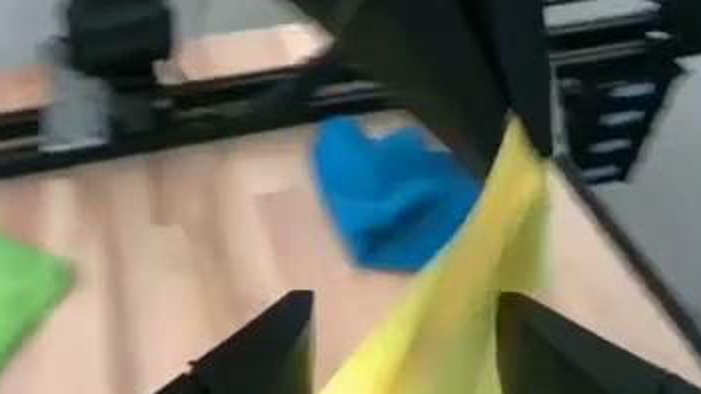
forward distance from the jaw tips along the tool axis to the cloth at (396, 189):
42.3cm
